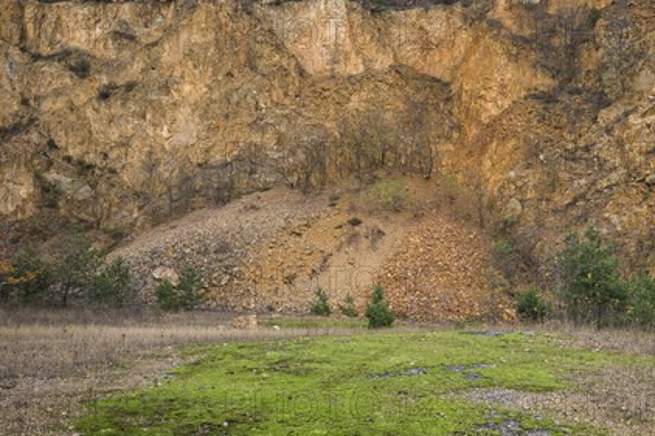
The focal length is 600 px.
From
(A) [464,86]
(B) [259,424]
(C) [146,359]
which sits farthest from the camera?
(A) [464,86]

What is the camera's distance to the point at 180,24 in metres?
45.0

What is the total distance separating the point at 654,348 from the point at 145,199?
35735 millimetres

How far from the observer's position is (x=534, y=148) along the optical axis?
38.0m

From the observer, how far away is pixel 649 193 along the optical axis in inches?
1265

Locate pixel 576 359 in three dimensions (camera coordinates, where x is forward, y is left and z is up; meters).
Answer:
(11.95, -5.12, -2.91)

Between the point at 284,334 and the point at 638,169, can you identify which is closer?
the point at 284,334

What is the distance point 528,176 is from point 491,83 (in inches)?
327

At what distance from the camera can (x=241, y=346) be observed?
51.9 feet

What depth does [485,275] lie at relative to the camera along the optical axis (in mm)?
33106

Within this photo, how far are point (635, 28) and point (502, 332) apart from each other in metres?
29.7

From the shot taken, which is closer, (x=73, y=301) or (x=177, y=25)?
(x=73, y=301)

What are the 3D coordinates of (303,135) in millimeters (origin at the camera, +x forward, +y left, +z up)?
(43479, 1709, 6012)

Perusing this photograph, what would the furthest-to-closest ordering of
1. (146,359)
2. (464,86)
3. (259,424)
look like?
(464,86) → (146,359) → (259,424)

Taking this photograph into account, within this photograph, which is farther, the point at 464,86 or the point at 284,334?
the point at 464,86

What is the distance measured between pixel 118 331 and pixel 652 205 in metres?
27.6

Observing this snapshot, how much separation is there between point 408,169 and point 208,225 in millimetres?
14302

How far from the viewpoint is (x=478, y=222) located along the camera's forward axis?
3741 cm

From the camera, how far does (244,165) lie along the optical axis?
4286cm

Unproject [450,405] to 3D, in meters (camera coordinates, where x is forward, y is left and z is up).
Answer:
(7.98, -1.67, -2.53)

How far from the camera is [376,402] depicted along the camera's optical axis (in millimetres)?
8319

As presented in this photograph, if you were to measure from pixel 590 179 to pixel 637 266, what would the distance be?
7.21 m

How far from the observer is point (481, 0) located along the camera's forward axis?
46457 mm
